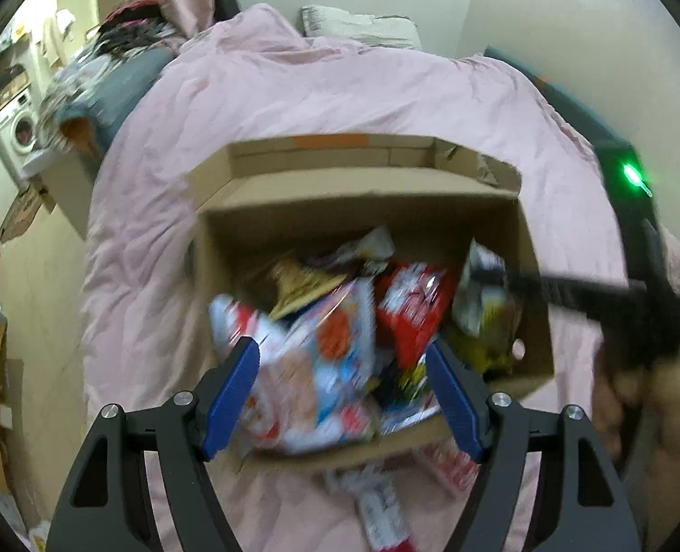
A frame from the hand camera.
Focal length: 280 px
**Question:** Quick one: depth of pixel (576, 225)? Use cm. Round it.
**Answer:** 42 cm

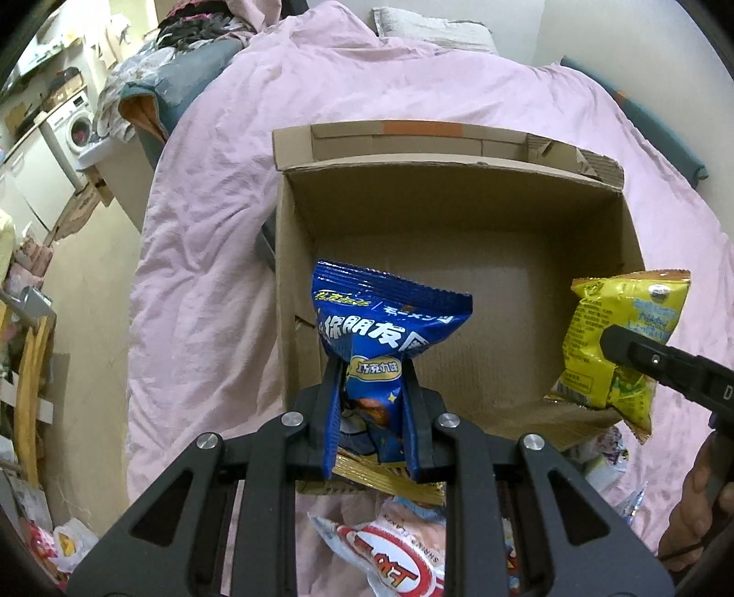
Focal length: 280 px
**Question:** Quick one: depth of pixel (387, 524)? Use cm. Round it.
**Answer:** 12 cm

